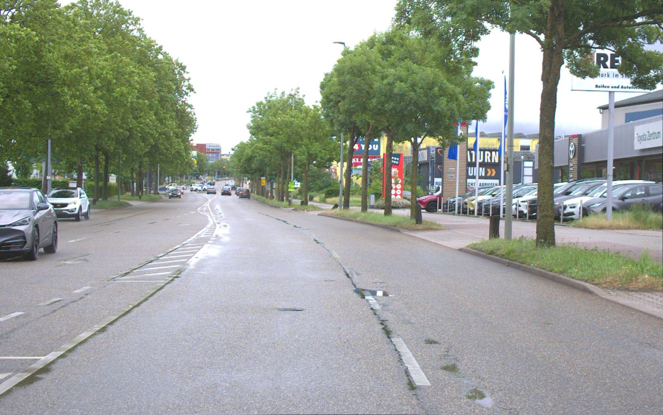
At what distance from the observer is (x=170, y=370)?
1051 cm

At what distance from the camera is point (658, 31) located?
26226 mm

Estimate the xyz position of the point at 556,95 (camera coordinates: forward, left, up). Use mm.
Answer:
(24135, -4643, 2177)

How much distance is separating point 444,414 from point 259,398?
4.91 feet

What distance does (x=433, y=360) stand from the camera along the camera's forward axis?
1116 cm

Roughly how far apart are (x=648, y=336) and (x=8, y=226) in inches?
638

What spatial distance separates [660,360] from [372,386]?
3362 millimetres

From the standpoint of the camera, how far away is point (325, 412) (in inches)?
334

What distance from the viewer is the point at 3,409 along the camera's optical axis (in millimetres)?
8623

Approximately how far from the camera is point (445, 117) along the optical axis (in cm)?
4138

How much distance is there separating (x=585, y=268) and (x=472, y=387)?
1058cm

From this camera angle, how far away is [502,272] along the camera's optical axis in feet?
74.7

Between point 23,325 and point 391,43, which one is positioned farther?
point 391,43

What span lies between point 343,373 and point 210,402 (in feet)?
5.79

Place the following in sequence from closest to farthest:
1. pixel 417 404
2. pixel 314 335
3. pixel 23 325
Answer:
pixel 417 404
pixel 314 335
pixel 23 325

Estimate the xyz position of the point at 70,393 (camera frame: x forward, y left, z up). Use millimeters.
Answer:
(9388, 2051, -1493)

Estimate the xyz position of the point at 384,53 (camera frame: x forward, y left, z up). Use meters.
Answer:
(45.02, -2.09, 5.65)

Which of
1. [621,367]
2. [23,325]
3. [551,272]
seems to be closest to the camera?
[621,367]

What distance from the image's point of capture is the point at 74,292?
1829 cm

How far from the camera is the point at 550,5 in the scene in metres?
25.0

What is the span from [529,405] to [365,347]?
3.33 metres

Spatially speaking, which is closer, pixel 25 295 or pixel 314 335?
pixel 314 335

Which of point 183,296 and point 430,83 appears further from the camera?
point 430,83
